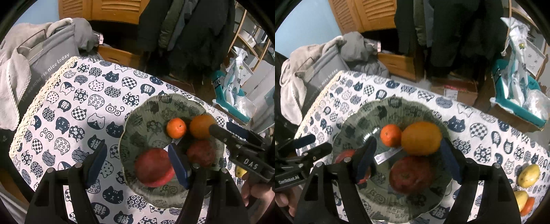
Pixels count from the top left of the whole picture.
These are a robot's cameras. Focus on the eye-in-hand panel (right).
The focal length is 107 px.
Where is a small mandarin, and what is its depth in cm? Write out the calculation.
Location: (391, 135)
Endpoints: (389, 147), (391, 124)
Apparent size = √((391 − 389)² + (147 − 124)²) = 23 px
Actual size ≈ 4.4 cm
Distance = focal length × actual size / apparent size = 107 × 4.4 / 23 = 20.5 cm
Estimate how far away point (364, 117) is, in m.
0.261
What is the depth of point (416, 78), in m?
0.736
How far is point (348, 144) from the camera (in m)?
0.226
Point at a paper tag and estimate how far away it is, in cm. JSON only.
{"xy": [386, 154], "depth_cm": 21.1}
